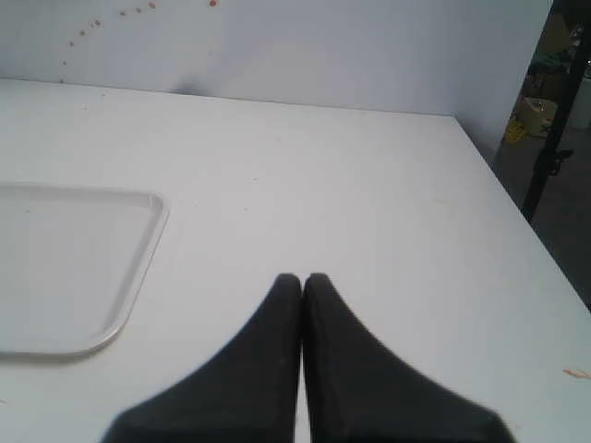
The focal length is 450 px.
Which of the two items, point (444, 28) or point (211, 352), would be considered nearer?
point (211, 352)

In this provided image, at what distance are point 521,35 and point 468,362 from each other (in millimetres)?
502

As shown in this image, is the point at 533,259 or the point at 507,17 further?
the point at 507,17

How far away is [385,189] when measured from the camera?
523mm

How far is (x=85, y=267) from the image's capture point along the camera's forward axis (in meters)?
0.38

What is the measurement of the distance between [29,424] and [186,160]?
0.33 meters

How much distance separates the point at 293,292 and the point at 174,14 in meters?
0.63

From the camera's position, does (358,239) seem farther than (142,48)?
No

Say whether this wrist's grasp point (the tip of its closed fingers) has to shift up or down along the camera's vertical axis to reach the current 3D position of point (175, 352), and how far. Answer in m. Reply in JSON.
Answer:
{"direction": "down", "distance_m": 0.070}

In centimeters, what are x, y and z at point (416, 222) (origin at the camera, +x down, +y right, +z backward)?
(2.1, 12.7, -47.2)

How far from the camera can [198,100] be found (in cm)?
69.5

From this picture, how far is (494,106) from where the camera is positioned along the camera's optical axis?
70.8 centimetres

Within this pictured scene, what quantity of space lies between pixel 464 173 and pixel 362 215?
0.591 feet

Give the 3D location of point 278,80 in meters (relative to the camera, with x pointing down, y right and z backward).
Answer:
(-0.185, -0.025, -0.694)

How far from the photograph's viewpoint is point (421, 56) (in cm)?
66.7

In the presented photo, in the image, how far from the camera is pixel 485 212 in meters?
0.50

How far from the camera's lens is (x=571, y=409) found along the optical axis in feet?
1.01

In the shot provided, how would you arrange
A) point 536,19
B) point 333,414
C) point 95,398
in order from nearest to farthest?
point 333,414
point 95,398
point 536,19

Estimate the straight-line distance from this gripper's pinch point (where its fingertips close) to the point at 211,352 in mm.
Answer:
219

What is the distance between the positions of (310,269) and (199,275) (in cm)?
9.6

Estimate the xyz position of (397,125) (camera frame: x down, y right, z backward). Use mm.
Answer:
(-114, 153, -677)

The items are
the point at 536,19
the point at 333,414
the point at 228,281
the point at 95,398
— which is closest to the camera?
the point at 333,414

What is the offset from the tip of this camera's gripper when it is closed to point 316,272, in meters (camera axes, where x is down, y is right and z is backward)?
(0.027, 0.017, -0.275)

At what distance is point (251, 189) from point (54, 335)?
24.0cm

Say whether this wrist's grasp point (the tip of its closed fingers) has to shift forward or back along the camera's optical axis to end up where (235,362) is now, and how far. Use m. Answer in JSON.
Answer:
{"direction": "back", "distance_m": 0.046}

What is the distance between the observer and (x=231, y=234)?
1.402 ft

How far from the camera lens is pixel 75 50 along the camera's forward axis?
67.2 cm
